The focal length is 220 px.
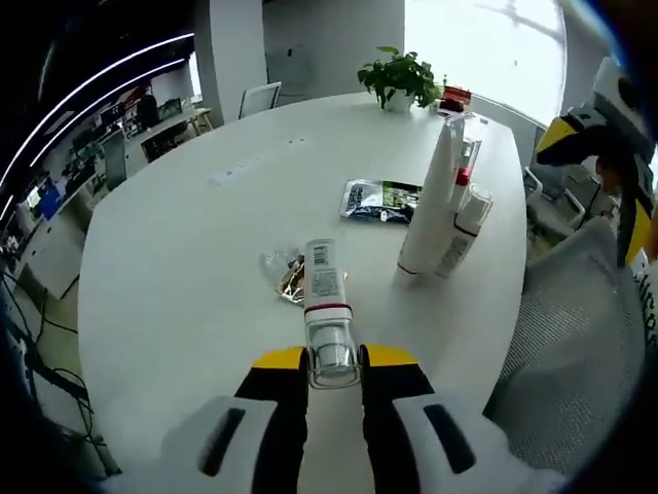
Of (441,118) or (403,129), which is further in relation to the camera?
(441,118)

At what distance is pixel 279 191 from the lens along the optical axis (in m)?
0.373

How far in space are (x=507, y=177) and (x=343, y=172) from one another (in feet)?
1.556

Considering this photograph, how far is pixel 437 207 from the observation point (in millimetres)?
147

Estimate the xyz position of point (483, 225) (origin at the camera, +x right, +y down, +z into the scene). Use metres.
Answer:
(0.256, -0.035, 0.306)

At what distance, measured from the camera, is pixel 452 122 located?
101mm

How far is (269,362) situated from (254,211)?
29.2cm

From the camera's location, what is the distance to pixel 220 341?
7.63 inches

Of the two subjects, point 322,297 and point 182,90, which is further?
point 182,90

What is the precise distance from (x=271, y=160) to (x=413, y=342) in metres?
0.467

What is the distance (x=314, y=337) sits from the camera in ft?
0.357

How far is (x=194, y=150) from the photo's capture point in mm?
612

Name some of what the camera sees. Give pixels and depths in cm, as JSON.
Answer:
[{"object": "white table", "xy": [185, 288], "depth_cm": 23.7}, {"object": "smaller white bottle", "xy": [465, 226], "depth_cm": 17.8}, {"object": "dark sachet pack", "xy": [380, 199], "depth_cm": 34.2}, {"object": "tall white bottle", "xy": [432, 201], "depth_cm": 14.3}, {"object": "potted plant", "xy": [399, 77], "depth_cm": 67.8}, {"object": "small tube", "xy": [324, 283], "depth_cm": 14.0}]

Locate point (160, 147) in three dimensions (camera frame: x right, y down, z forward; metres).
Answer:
(-2.411, -1.375, 2.072)

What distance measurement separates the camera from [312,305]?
0.125 metres

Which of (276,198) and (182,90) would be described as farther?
(182,90)

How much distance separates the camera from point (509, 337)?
179 millimetres

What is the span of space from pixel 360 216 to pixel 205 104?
308.0cm
